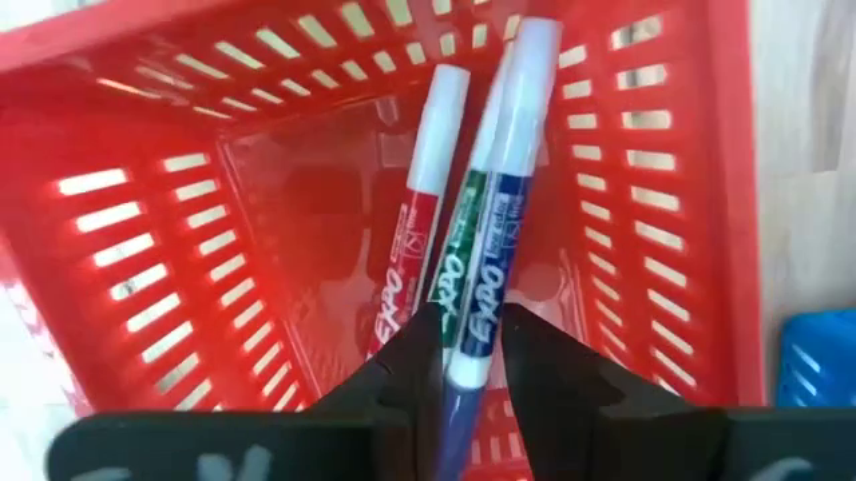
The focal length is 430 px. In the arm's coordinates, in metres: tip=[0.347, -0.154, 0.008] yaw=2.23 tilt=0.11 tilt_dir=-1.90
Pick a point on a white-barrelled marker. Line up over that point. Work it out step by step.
White-barrelled marker: pixel (498, 201)
Where the gripper would land: (471, 310)
Error right in the image ≈ 0.005 m
Error up in the image ≈ 0.029 m
Image right, in the arm's axes = (cos(yaw), sin(yaw)) = (cos(2.23), sin(2.23)) = (-0.612, 0.790)
Image up, in the arm's axes = (-sin(yaw), cos(yaw)) = (-0.790, -0.612)
Move = error right * image right + error up * image up = 0.005 * (-0.612, 0.790) + 0.029 * (-0.790, -0.612) = (-0.026, -0.014) m
New position = tip + move = (0.347, -0.154) + (-0.026, -0.014) = (0.321, -0.168) m
Distance to move = sqrt((-0.026)^2 + (-0.014)^2) = 0.030 m
Lined up before the move (within 0.02 m)? 0.030 >= 0.02, so no
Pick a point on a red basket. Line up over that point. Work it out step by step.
Red basket: pixel (159, 241)
Where the gripper would land: (471, 310)
Error right in the image ≈ -0.069 m
Error up in the image ≈ 0.022 m
Image right, in the arm's axes = (cos(yaw), sin(yaw)) = (cos(2.23), sin(2.23)) = (-0.612, 0.790)
Image up, in the arm's axes = (-sin(yaw), cos(yaw)) = (-0.790, -0.612)
Move = error right * image right + error up * image up = -0.069 * (-0.612, 0.790) + 0.022 * (-0.790, -0.612) = (0.025, -0.068) m
New position = tip + move = (0.347, -0.154) + (0.025, -0.068) = (0.372, -0.222) m
Distance to move = sqrt(0.025^2 + (-0.068)^2) = 0.072 m
Lined up before the move (within 0.02 m)? 0.072 >= 0.02, so no
